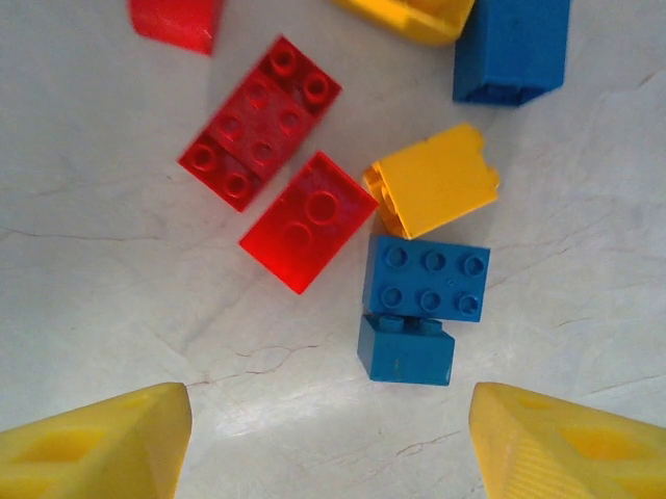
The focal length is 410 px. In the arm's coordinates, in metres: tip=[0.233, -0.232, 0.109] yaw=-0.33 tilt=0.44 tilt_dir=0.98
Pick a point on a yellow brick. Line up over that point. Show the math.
Yellow brick: at (433, 178)
Going straight down, the gripper lands at: (303, 322)
Offset right in the image ≈ 0.046 m
Offset up in the image ≈ 0.060 m
Image right, in the arm's axes = (cos(yaw), sin(yaw)) = (cos(-0.33), sin(-0.33)) = (0.946, -0.324)
Image up, in the arm's axes = (-sin(yaw), cos(yaw)) = (0.324, 0.946)
Move = offset right · image right + offset up · image up = 0.046 · (0.946, -0.324) + 0.060 · (0.324, 0.946) = (0.063, 0.042) m
Goal = tip + move = (0.233, -0.232) + (0.063, 0.042) = (0.296, -0.190) m
Distance to move = √(0.063² + 0.042²) = 0.076 m
Lined up to begin with (within 0.02 m)? 0.076 ≥ 0.02, so no
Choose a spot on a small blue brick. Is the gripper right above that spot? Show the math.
Small blue brick: at (406, 350)
Going straight down, the gripper lands at: (303, 322)
Offset right in the image ≈ 0.037 m
Offset up in the image ≈ -0.005 m
Image right, in the arm's axes = (cos(yaw), sin(yaw)) = (cos(-0.33), sin(-0.33)) = (0.946, -0.324)
Image up, in the arm's axes = (-sin(yaw), cos(yaw)) = (0.324, 0.946)
Move = offset right · image right + offset up · image up = 0.037 · (0.946, -0.324) + (-0.005) · (0.324, 0.946) = (0.033, -0.017) m
Goal = tip + move = (0.233, -0.232) + (0.033, -0.017) = (0.266, -0.249) m
Distance to move = √(0.033² + (-0.017)²) = 0.037 m
Lined up (within 0.02 m)? 0.037 ≥ 0.02, so no
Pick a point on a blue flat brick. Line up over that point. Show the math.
Blue flat brick: at (428, 278)
Going straight down, the gripper lands at: (303, 322)
Offset right in the image ≈ 0.049 m
Offset up in the image ≈ 0.022 m
Image right, in the arm's axes = (cos(yaw), sin(yaw)) = (cos(-0.33), sin(-0.33)) = (0.946, -0.324)
Image up, in the arm's axes = (-sin(yaw), cos(yaw)) = (0.324, 0.946)
Move = offset right · image right + offset up · image up = 0.049 · (0.946, -0.324) + 0.022 · (0.324, 0.946) = (0.053, 0.005) m
Goal = tip + move = (0.233, -0.232) + (0.053, 0.005) = (0.286, -0.227) m
Distance to move = √(0.053² + 0.005²) = 0.053 m
Lined up to begin with (within 0.02 m)? 0.053 ≥ 0.02, so no
